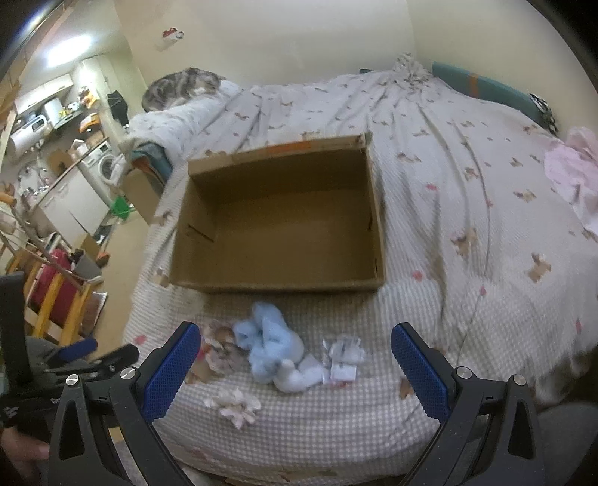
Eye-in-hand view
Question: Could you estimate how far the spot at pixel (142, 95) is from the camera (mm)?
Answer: 2158 millimetres, roughly.

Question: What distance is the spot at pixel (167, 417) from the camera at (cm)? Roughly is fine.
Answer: About 23 centimetres from the camera.

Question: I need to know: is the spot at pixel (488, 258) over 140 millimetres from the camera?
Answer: Yep

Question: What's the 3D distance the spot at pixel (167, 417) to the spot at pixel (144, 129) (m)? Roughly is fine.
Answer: Straight line: 0.83 metres.

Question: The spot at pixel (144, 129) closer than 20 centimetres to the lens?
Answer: Nope

